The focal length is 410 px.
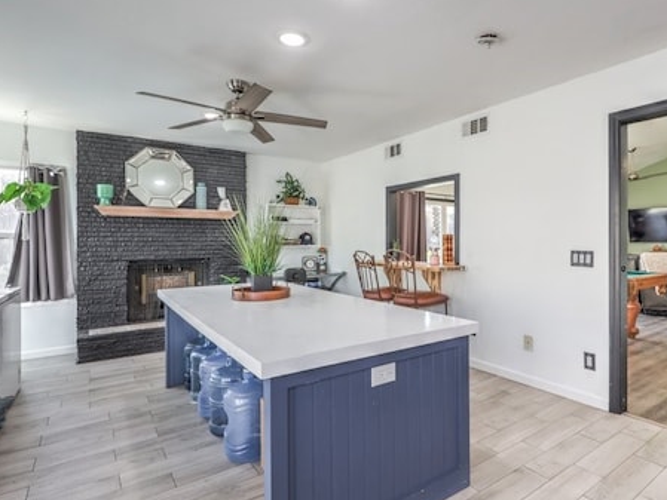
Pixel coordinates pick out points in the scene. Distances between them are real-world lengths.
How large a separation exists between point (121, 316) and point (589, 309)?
4.75 m

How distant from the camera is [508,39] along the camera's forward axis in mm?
2340

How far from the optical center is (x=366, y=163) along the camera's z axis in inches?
215

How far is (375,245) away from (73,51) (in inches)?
142

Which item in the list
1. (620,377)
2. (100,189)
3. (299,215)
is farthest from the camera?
(299,215)

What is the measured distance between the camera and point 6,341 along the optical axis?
3284 millimetres

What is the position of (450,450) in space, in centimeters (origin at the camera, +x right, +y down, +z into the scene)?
(56, 94, 192)

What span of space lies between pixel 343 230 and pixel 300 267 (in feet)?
2.84

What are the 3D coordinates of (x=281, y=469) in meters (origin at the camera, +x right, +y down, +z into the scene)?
(-0.17, 0.75, 1.46)

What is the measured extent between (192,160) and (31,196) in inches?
69.5

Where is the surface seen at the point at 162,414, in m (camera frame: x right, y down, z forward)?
(-1.19, 1.17, 3.10)

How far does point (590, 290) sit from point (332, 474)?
7.66 ft

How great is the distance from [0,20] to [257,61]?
4.49ft

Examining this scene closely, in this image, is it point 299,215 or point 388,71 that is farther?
point 299,215

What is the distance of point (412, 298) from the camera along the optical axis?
3806 millimetres

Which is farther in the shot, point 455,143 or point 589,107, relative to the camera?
point 455,143

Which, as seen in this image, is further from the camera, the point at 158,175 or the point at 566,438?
the point at 158,175

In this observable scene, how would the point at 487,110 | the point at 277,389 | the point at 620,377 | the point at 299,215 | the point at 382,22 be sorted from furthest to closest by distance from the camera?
the point at 299,215, the point at 487,110, the point at 620,377, the point at 382,22, the point at 277,389

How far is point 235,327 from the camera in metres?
1.88

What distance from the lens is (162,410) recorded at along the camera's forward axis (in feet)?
10.4

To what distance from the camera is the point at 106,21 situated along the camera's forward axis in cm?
233

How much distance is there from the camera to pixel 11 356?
3404 millimetres

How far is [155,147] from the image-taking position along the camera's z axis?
516cm
